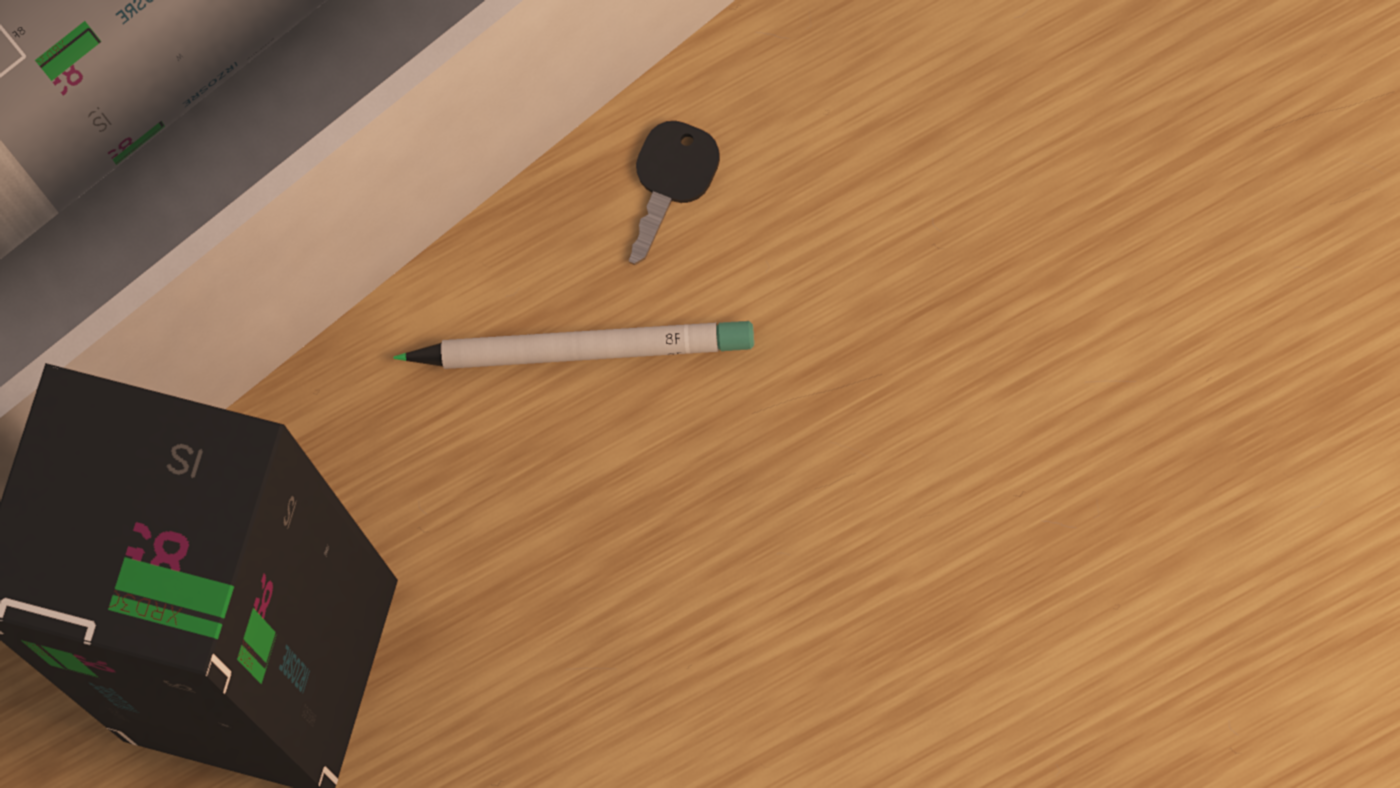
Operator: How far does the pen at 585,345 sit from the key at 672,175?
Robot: 0.2 feet
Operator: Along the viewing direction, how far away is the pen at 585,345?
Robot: 4.5 feet
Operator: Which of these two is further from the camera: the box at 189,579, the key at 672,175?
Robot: the key
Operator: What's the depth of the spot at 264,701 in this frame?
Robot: 4.0 feet
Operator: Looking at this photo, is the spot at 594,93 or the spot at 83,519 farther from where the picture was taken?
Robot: the spot at 594,93
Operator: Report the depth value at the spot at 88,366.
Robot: 4.2 feet
